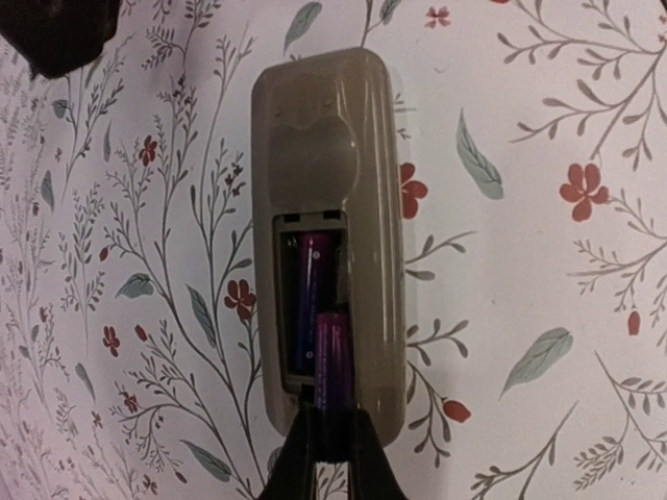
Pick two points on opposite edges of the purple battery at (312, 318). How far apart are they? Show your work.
Real size ≈ 4.3 cm
Edge pixels: (311, 373), (316, 233)
Apparent size = √((316 − 311)² + (373 − 233)²) = 140 px
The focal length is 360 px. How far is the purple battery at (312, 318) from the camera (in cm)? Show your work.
Depth = focal length × real size ÷ apparent size = 360 × 4.3 ÷ 140 = 11.1 cm
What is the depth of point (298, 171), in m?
0.105
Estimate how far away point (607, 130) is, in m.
0.091
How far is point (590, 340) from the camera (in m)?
0.094
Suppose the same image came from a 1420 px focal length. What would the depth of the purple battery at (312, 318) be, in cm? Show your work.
Depth = focal length × real size ÷ apparent size = 1420 × 4.3 ÷ 140 = 43.6 cm
